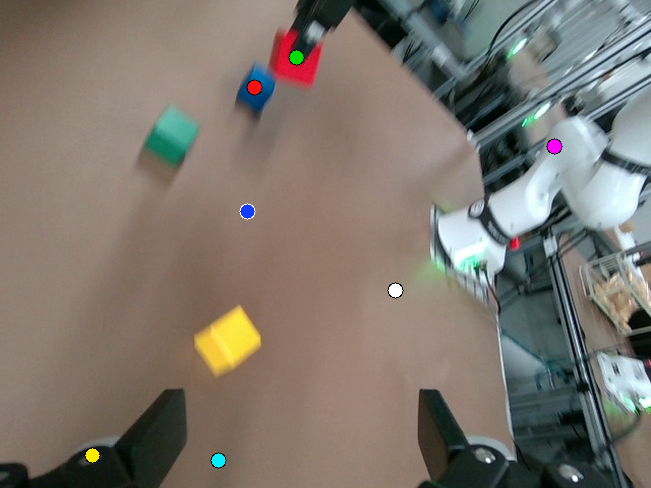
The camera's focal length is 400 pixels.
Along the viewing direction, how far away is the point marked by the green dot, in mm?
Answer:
558
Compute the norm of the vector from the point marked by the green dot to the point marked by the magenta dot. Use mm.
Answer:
615
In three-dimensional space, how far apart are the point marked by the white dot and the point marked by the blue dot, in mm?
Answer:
346
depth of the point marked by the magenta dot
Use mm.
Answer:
852
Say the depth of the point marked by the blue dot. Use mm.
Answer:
639
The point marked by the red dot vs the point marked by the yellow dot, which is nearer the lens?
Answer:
point marked by the yellow dot
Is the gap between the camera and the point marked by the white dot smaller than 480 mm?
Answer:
No.
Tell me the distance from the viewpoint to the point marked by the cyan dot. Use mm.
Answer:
444
